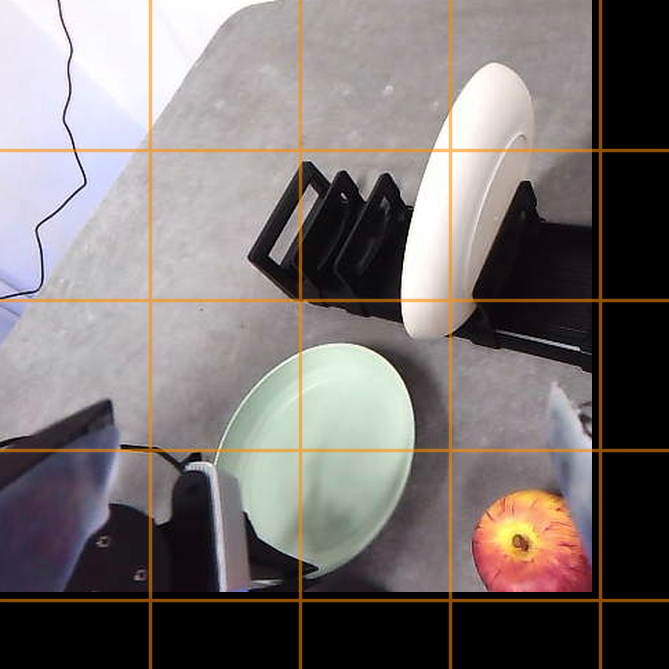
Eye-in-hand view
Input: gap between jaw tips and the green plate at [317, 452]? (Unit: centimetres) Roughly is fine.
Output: 41 cm.
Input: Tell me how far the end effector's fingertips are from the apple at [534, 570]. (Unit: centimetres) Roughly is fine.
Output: 27 cm.
